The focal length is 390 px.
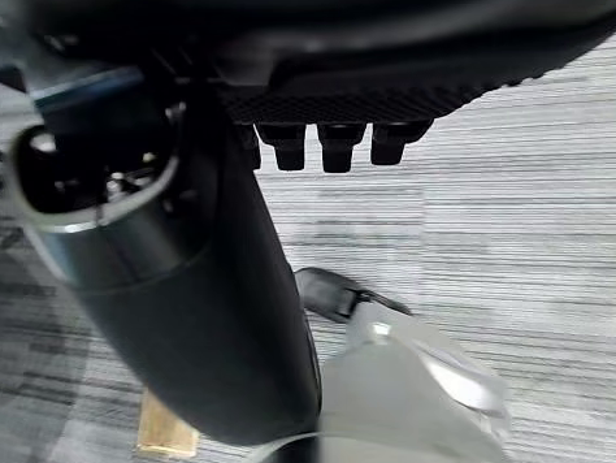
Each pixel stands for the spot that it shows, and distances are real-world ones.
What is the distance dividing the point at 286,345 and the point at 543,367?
0.607 meters

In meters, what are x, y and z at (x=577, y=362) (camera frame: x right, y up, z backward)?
(0.381, -0.185, -0.542)

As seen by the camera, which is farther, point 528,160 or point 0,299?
point 0,299

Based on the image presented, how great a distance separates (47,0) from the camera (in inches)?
1.82

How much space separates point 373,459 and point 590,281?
0.588 m

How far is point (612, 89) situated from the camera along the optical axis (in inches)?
24.10

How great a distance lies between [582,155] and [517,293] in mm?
236

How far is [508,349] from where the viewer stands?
0.566 m

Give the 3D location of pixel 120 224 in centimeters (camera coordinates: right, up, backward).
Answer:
(-2.4, 0.1, -5.0)

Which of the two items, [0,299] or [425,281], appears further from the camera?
[0,299]

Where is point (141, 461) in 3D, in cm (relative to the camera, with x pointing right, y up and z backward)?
(-29.2, -40.2, -67.5)

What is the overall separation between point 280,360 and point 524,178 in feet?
2.124

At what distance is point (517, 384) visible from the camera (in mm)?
554

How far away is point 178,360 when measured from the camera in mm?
66

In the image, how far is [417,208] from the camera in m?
0.651

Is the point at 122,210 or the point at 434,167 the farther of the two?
the point at 434,167

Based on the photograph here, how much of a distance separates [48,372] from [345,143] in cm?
90.4

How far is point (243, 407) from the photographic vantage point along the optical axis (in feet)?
0.262

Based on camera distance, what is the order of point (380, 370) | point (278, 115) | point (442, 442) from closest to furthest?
point (278, 115) → point (442, 442) → point (380, 370)

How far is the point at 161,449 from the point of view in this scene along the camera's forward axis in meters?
0.668

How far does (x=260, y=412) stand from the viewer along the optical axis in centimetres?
8.4

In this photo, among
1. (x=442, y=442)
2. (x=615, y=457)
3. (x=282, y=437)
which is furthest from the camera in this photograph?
(x=615, y=457)

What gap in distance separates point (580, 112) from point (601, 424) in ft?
1.517
